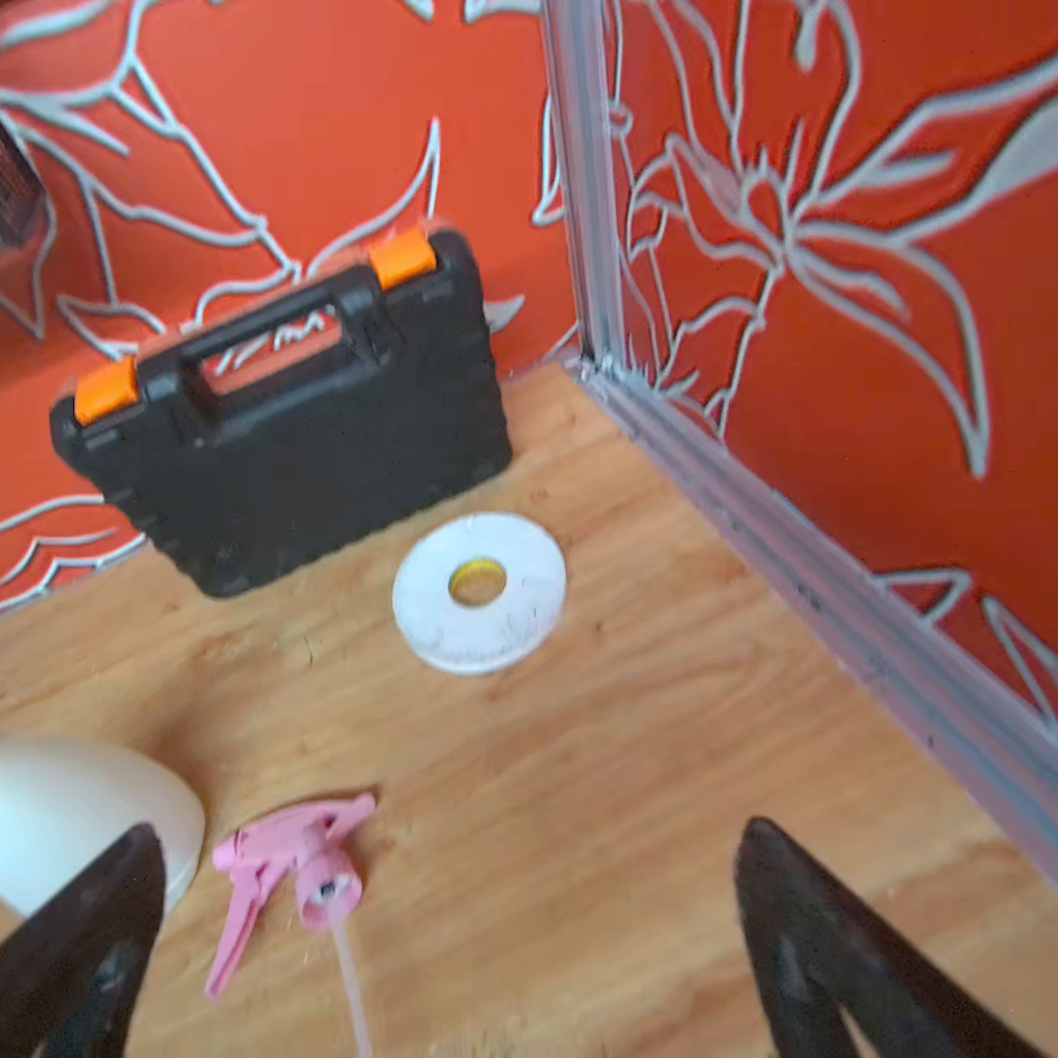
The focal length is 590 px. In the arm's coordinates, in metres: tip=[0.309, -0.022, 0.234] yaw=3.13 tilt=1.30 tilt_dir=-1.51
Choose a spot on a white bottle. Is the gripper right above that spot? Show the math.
White bottle: at (33, 802)
Where the gripper would land: below the picture
Error right in the picture ~ -0.225 m
Error up in the picture ~ 0.075 m
Picture right, in the arm's axes = (cos(yaw), sin(yaw)) = (cos(3.13), sin(3.13)) = (-1.000, 0.012)
Picture up, in the arm's axes = (-sin(yaw), cos(yaw)) = (-0.012, -1.000)
Move = error right * picture right + error up * picture up = -0.225 * (-1.000, 0.012) + 0.075 * (-0.012, -1.000) = (0.224, -0.078) m
Target = tip + move = (0.309, -0.022) + (0.224, -0.078) = (0.533, -0.100) m
Length of the move = sqrt(0.224**2 + (-0.078)**2) = 0.237 m
Lined up (within 0.02 m)? 0.237 >= 0.02, so no
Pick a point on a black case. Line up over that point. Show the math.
Black case: at (257, 475)
Where the gripper would land: below the picture
Error right in the picture ~ -0.169 m
Error up in the picture ~ 0.272 m
Picture right, in the arm's axes = (cos(yaw), sin(yaw)) = (cos(3.13), sin(3.13)) = (-1.000, 0.012)
Picture up, in the arm's axes = (-sin(yaw), cos(yaw)) = (-0.012, -1.000)
Move = error right * picture right + error up * picture up = -0.169 * (-1.000, 0.012) + 0.272 * (-0.012, -1.000) = (0.166, -0.274) m
Target = tip + move = (0.309, -0.022) + (0.166, -0.274) = (0.475, -0.296) m
Length of the move = sqrt(0.166**2 + (-0.274)**2) = 0.320 m
Lined up to begin with (within 0.02 m)? 0.320 >= 0.02, so no
